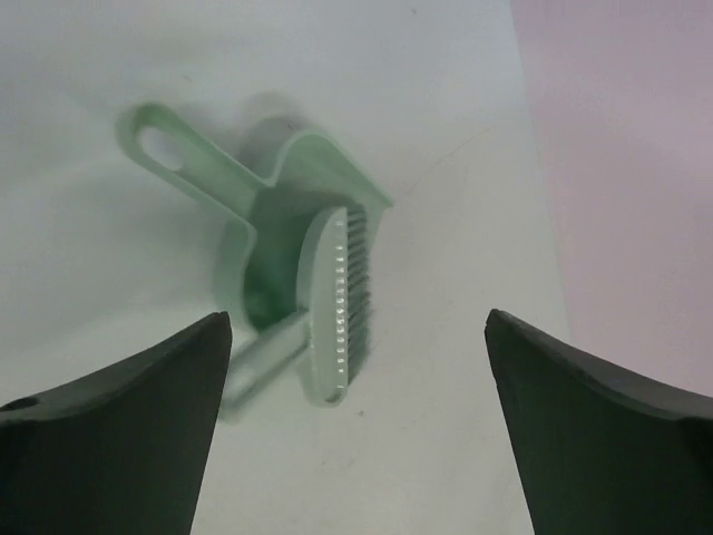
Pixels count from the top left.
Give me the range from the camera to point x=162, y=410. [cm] 9.9 centimeters or so.
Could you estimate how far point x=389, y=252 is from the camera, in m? I'd estimate 0.361 meters.
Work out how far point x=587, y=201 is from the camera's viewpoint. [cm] 59.4 centimeters.
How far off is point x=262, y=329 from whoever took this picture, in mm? Depth: 269 millimeters.
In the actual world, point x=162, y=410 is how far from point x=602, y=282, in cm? Roughly 66.2 centimeters.
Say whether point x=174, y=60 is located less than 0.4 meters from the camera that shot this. yes
